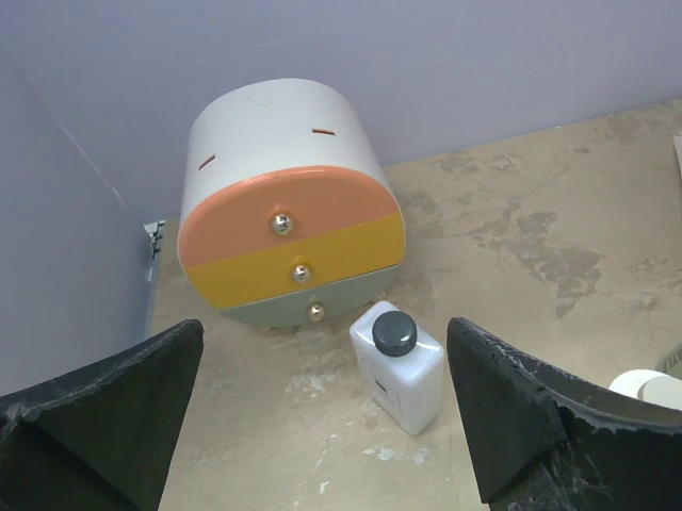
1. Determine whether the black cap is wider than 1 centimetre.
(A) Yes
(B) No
(A) Yes
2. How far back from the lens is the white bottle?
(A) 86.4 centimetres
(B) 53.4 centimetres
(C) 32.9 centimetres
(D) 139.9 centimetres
(C) 32.9 centimetres
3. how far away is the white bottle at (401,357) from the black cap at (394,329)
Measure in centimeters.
2.4 centimetres
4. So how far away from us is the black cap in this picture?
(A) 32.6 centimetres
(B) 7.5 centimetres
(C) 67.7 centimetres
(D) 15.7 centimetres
(A) 32.6 centimetres
